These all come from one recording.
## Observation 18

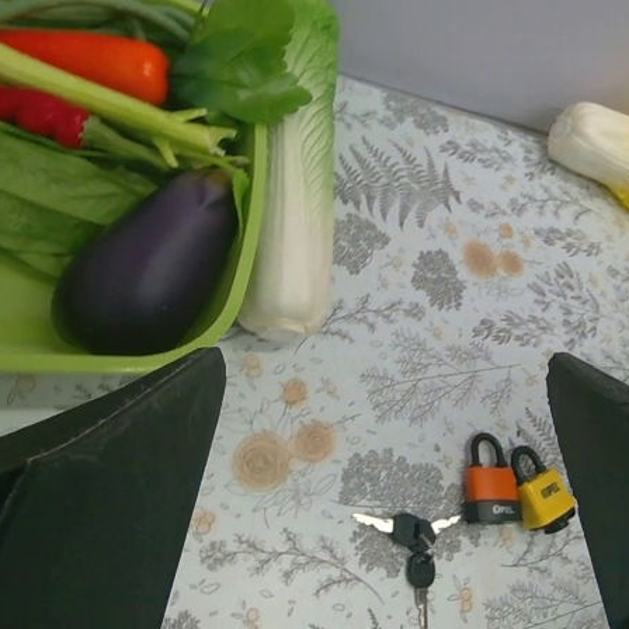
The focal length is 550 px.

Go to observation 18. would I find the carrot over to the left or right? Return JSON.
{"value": "left"}

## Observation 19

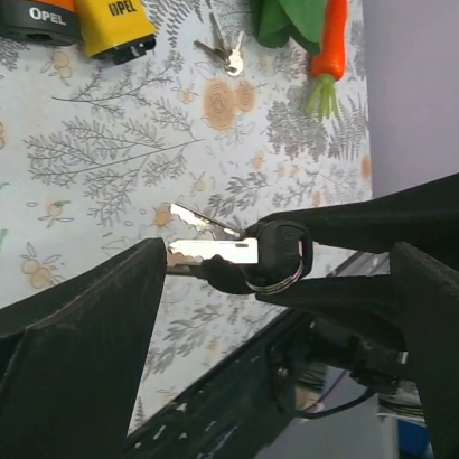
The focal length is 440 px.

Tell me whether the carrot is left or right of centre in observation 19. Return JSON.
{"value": "right"}

